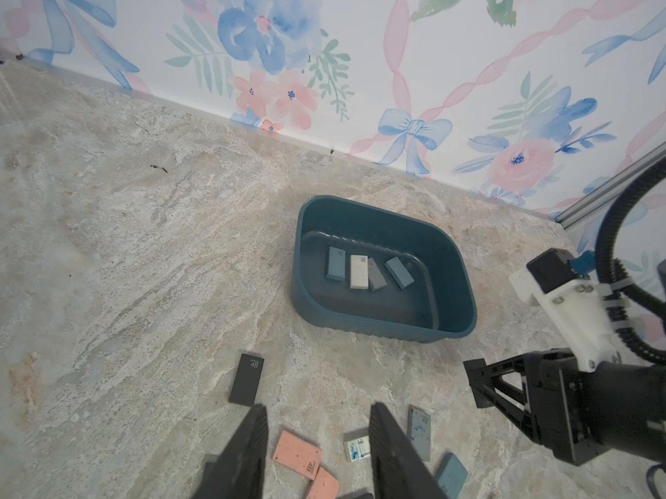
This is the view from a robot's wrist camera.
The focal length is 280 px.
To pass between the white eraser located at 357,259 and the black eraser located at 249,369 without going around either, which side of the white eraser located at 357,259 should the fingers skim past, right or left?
left
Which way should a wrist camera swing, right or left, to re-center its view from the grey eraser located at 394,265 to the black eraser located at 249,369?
left
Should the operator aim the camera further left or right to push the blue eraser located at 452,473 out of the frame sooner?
left
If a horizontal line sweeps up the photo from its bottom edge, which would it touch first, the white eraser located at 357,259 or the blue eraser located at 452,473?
the blue eraser
